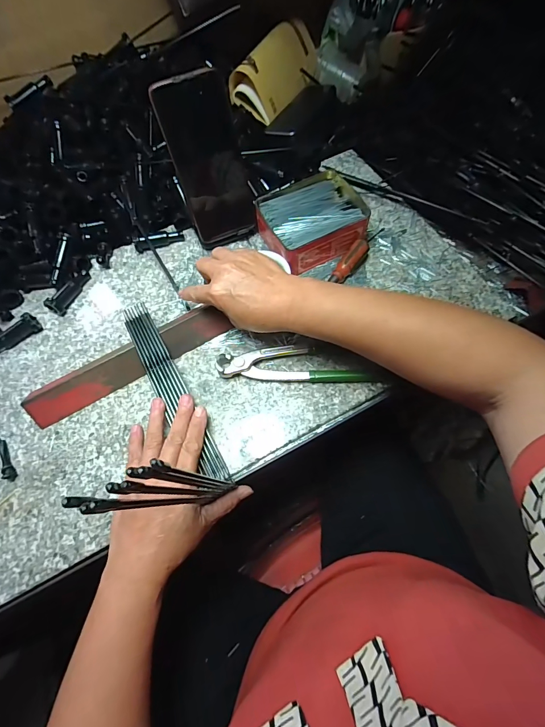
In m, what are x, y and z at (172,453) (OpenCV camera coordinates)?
(-0.097, 0.086, 0.336)

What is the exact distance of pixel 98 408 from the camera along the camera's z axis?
0.393 meters

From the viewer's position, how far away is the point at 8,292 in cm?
44.4

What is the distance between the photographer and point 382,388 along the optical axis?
0.382 m

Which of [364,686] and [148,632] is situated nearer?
[364,686]

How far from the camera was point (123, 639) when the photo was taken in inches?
10.77

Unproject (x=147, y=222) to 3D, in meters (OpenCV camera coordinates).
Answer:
(-0.174, -0.196, 0.483)

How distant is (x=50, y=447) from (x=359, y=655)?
348 mm

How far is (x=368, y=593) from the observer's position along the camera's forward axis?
0.325m

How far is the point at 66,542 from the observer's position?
0.337 metres

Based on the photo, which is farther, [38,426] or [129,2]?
[129,2]

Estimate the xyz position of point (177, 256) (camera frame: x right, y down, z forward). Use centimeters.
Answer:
(-13.1, -14.8, 48.1)

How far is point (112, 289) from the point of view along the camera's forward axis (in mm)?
462

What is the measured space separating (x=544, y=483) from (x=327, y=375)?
0.210 m

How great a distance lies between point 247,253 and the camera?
0.361 meters

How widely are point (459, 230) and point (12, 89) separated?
646mm

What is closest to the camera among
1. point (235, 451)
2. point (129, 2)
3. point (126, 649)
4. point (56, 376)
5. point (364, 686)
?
point (364, 686)

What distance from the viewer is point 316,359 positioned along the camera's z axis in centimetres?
40.2

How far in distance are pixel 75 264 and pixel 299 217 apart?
30.0 cm

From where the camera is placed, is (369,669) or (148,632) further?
(148,632)

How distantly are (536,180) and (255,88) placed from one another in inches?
14.98

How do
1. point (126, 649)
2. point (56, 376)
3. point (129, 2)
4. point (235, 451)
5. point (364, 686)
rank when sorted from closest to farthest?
point (364, 686) → point (126, 649) → point (235, 451) → point (56, 376) → point (129, 2)

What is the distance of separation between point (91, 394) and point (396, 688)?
1.216 ft
